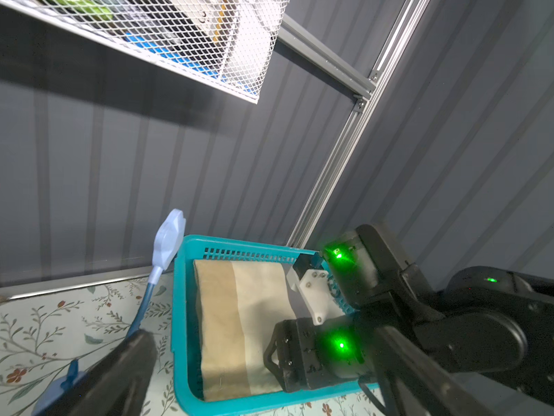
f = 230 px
How far does the TCP still need to travel forward to reach the level of the light blue brush at <168, 237>? Give it in centimeters. Number only. 11.2
What distance is the pillowcase at <234, 323> from the robot's fingertips? Give it in centimeters. Number only. 26.5
What left-right shift would put the TCP in line with the light blue brush at <168, 237>? Give it in centimeters. Number only. Positive means right. -8.2
